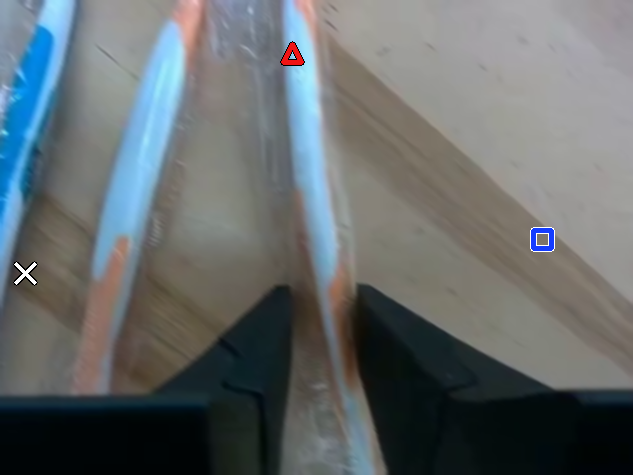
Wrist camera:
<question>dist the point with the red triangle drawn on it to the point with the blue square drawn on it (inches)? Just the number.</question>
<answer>3.2</answer>
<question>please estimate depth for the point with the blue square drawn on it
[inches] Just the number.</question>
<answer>4.5</answer>
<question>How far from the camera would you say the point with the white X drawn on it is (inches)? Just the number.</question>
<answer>4.0</answer>
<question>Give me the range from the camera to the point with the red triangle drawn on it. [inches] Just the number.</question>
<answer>4.1</answer>
